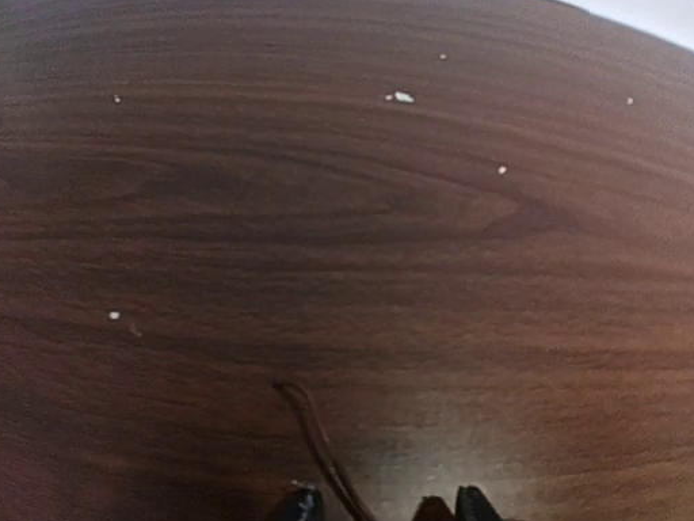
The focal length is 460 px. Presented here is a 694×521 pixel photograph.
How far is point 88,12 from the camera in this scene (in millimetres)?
235

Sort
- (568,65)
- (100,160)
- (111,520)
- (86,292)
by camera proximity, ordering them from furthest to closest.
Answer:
(568,65)
(100,160)
(86,292)
(111,520)

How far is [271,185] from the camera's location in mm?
153

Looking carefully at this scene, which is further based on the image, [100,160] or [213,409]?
[100,160]

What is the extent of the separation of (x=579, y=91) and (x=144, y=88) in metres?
0.216

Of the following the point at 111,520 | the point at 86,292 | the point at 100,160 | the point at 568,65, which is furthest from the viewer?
the point at 568,65

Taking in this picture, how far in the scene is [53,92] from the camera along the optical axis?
0.183 m

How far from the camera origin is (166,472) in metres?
0.098

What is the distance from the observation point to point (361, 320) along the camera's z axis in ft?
0.412

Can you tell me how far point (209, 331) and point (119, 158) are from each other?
0.085 m

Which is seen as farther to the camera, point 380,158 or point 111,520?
point 380,158

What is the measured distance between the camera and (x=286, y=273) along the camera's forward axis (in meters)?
0.133

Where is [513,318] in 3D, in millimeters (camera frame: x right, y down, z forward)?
(49, 17, 129)

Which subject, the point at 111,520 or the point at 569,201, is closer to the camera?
the point at 111,520

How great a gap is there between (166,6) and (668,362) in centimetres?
31.1

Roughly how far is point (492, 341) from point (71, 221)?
0.143m

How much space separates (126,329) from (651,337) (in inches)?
6.45

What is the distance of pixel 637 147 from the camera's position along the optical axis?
7.34 inches

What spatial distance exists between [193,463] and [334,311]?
0.184 feet

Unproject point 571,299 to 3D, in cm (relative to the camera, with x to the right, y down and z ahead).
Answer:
(7.2, 1.2, 13.3)

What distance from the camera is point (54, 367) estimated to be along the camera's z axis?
4.34 inches

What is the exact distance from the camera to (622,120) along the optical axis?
0.651 feet

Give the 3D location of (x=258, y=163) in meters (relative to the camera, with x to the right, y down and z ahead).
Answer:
(-0.032, -0.034, 0.159)
